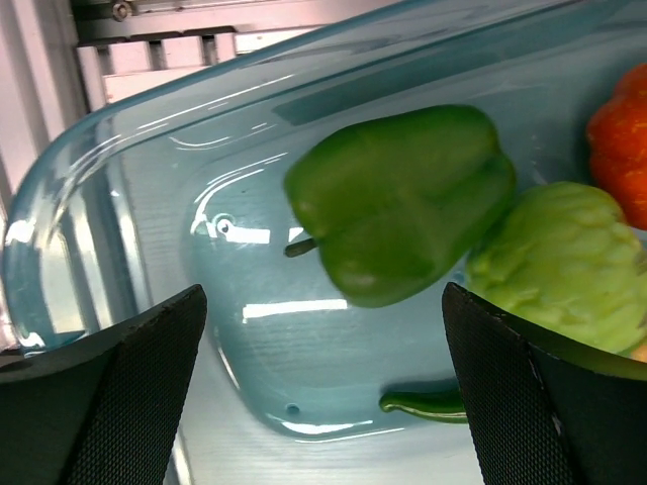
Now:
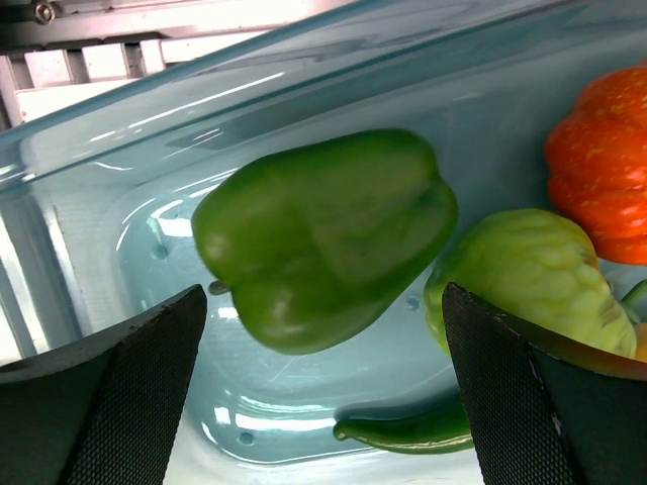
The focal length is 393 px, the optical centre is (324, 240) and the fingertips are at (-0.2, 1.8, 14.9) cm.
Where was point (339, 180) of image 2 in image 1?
[420, 144]
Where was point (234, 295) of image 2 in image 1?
[321, 248]
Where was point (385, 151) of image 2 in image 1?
[459, 120]
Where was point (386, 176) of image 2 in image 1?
[459, 143]
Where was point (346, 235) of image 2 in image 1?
[426, 193]
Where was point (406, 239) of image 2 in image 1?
[476, 199]
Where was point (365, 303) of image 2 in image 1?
[440, 255]
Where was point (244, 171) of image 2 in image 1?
[336, 135]
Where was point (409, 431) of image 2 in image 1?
[454, 402]
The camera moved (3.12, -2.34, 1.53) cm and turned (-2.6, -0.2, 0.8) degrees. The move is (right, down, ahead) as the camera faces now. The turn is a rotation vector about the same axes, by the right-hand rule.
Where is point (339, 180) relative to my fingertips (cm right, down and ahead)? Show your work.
Match in image 1: (420, 144)
Lens distortion: small
With the camera's turn undone = (420, 144) rotated by (2.6, 0.2, -0.8) degrees = (421, 123)
Disparity in x = 421 - 339 = 82 px
Pixels from centre = 421 - 324 = 97 px
Depth = (focal length * move right - pixels from centre * move ahead) / disparity = (393 * 3.12 - 97 * 1.53) / 82 = (1226.16 - 148.41) / 82 = 1077.75 / 82 = 13.1 cm
Right of the camera = (x - centre x) * depth / focal length = (339 - 324) * 13.1 / 393 = 0.5 cm
Down from the camera = (y - centre y) * depth / focal length = (180 - 240) * 13.1 / 393 = -2.0 cm
Offset = (right, down, depth) - fingertips = (0.5, -2.0, 13.1) - (-0.2, 1.8, 14.9) = (0.7, -3.8, -1.8) cm
Is that point where the fingertips would close? no
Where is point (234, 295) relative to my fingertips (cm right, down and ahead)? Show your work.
Match in image 1: (321, 248)
Lens distortion: small
With the camera's turn undone = (321, 248) rotated by (2.6, 0.2, -0.8) degrees = (322, 230)
Disparity in x = 322 - 234 = 88 px
Pixels from centre = 322 - 324 = -2 px
Depth = (focal length * move right - pixels from centre * move ahead) / disparity = (393 * 3.12 - (-2) * 1.53) / 88 = (1226.16 - (-3.06)) / 88 = 1229.22 / 88 = 14.0 cm
Right of the camera = (x - centre x) * depth / focal length = (234 - 324) * 14.0 / 393 = -3.2 cm
Down from the camera = (y - centre y) * depth / focal length = (295 - 240) * 14.0 / 393 = 2.0 cm
Offset = (right, down, depth) - fingertips = (-3.2, 2.0, 14.0) - (-0.2, 1.8, 14.9) = (-3.0, 0.2, -0.9) cm
Is that point where the fingertips would close? maybe
